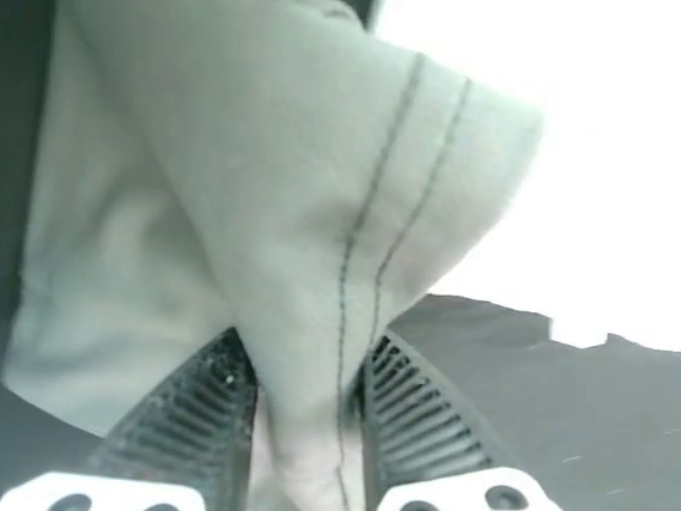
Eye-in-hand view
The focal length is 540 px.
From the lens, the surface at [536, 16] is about 204 mm away.
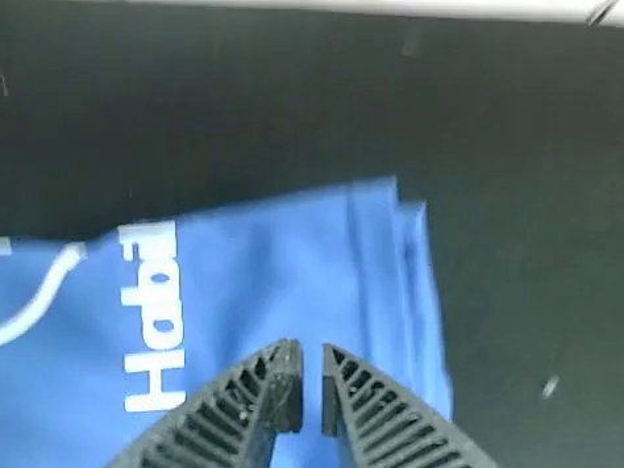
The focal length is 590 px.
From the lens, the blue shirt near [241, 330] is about 264 mm away.
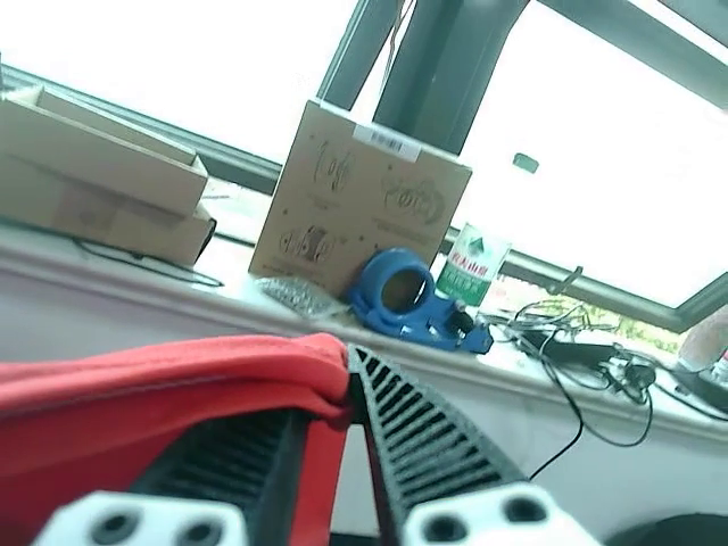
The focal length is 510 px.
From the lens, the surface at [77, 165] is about 462 mm away.
